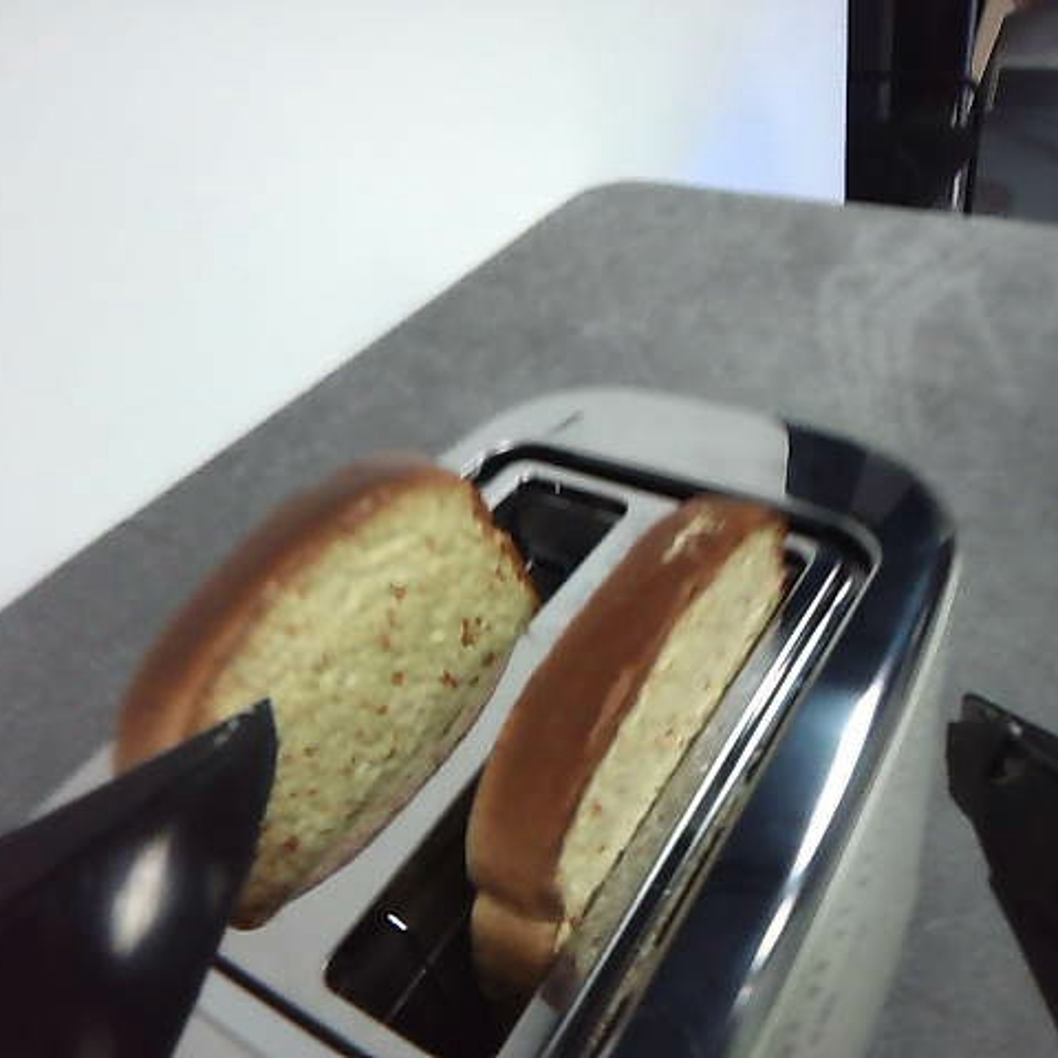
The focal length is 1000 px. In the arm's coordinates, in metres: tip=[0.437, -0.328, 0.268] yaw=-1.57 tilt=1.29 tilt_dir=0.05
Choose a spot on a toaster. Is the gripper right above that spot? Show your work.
Toaster: pixel (867, 664)
Where the gripper would land: (676, 989)
Offset right in the image ≈ 0.046 m
Offset up in the image ≈ 0.071 m
Image right, in the arm's axes = (cos(yaw), sin(yaw)) = (cos(-1.57), sin(-1.57)) = (0.001, -1.000)
Image up, in the arm's axes = (-sin(yaw), cos(yaw)) = (1.000, 0.001)
Move = offset right · image right + offset up · image up = 0.046 · (0.001, -1.000) + 0.071 · (1.000, 0.001) = (0.071, -0.046) m
New position = tip + move = (0.437, -0.328) + (0.071, -0.046) = (0.508, -0.374) m
Length of the move = √(0.071² + (-0.046)²) = 0.085 m
Lined up (within 0.02 m)? 0.085 ≥ 0.02, so no
